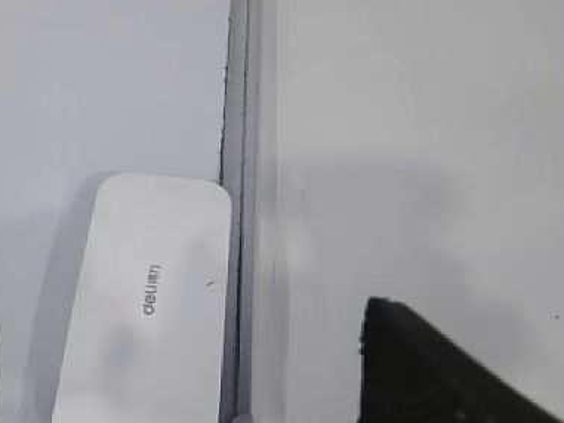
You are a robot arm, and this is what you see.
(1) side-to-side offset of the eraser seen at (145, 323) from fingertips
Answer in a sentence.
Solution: For the fingers to line up with the eraser seen at (145, 323), the hand should shift 1.0 centimetres to the left.
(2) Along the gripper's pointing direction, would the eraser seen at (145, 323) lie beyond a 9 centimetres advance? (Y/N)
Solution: Y.
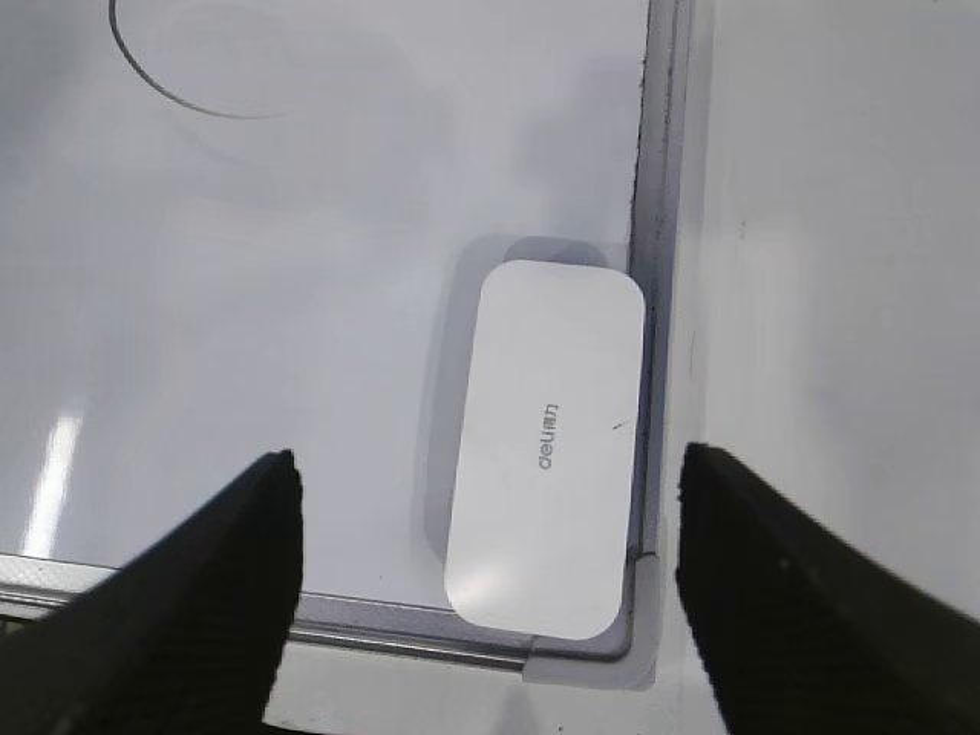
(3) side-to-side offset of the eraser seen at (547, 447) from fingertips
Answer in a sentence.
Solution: For the fingers to line up with the eraser seen at (547, 447), the hand should shift 2.3 centimetres to the right.
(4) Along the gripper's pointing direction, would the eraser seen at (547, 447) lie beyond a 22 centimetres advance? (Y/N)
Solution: N.
